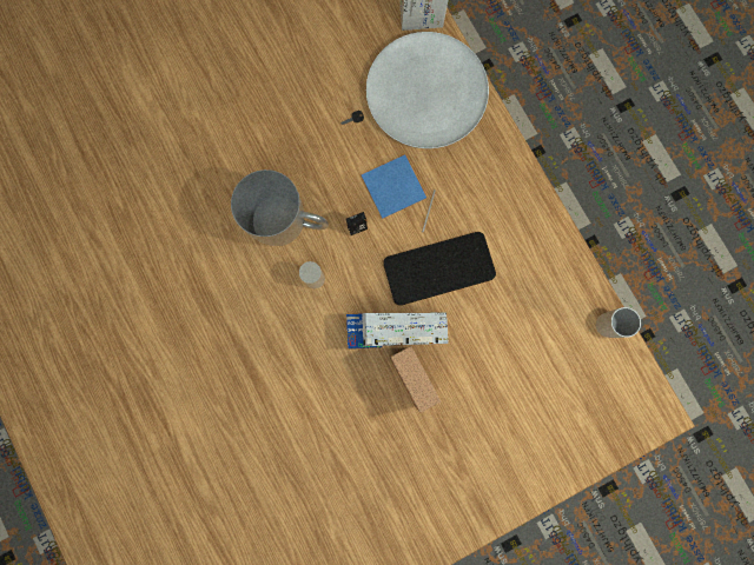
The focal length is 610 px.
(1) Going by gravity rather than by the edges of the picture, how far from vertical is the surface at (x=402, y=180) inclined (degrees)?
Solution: 90°
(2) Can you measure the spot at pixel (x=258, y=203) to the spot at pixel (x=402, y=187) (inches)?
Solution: 9 inches
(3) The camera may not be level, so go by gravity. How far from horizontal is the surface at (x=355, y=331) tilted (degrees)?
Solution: 0°
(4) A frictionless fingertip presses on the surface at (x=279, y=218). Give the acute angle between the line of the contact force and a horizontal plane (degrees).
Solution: 90°
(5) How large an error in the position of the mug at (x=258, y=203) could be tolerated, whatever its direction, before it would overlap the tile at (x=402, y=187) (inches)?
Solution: 4 inches
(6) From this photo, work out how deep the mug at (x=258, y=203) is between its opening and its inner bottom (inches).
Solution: 4 inches
